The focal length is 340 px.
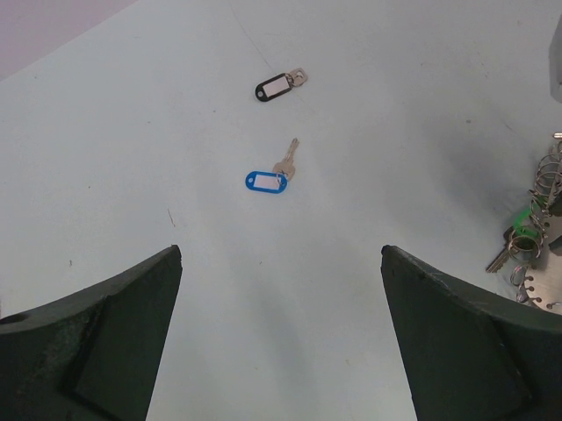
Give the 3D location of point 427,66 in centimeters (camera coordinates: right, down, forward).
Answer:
(15.9, -16.4, 37.9)

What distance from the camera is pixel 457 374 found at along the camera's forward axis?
3.33 inches

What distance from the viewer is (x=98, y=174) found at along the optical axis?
442 millimetres

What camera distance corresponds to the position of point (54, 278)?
407 mm

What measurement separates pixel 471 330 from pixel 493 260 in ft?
0.872

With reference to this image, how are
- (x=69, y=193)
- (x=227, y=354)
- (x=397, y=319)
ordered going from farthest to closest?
(x=69, y=193) > (x=227, y=354) > (x=397, y=319)

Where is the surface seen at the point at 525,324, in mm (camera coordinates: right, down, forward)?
(47, 21, 66)

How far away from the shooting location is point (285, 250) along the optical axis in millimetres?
350

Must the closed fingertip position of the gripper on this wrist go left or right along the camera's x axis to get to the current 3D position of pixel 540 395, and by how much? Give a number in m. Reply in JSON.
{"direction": "right", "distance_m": 0.048}

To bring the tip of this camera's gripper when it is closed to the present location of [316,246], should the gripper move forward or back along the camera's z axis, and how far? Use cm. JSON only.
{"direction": "forward", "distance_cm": 19.5}

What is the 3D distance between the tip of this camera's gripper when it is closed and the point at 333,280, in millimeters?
192

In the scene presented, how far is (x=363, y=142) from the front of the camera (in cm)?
36.8

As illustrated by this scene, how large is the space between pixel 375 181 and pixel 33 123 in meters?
0.500

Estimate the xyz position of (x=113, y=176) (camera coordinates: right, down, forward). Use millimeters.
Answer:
(-218, -47, 436)

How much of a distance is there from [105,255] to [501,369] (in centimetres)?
41.8

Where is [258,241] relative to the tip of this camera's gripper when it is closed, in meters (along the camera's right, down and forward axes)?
(-0.025, 0.012, 0.211)

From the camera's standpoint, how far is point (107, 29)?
20.84 inches

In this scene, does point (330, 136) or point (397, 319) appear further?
point (330, 136)

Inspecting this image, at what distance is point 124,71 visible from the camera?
493mm

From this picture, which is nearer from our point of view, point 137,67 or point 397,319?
point 397,319

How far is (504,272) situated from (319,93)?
0.266m

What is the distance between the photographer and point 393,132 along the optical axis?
0.364 m

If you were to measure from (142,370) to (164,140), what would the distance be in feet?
1.220

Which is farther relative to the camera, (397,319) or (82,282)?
(82,282)

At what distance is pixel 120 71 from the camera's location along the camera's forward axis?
494 mm

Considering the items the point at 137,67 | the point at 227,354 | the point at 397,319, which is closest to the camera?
the point at 397,319

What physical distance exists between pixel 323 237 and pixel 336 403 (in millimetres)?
149
